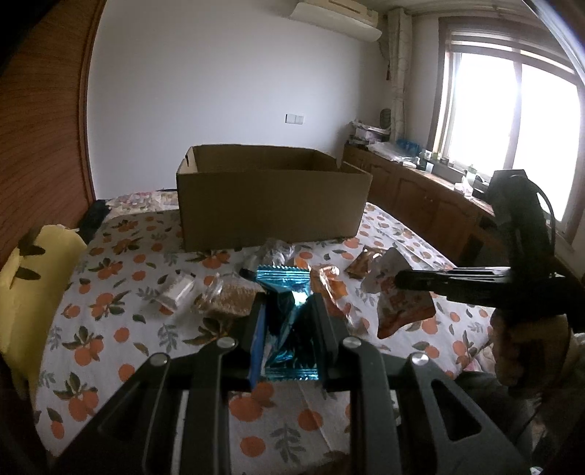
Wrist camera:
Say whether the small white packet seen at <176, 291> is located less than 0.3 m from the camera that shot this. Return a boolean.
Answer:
True
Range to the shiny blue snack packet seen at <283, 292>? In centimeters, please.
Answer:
Approximately 11.5 cm
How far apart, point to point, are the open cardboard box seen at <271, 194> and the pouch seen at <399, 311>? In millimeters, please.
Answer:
Approximately 223 mm
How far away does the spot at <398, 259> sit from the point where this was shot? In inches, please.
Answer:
Approximately 8.5 in
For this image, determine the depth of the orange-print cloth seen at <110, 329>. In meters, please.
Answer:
Approximately 0.177 m
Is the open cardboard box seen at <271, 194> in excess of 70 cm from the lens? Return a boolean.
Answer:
False
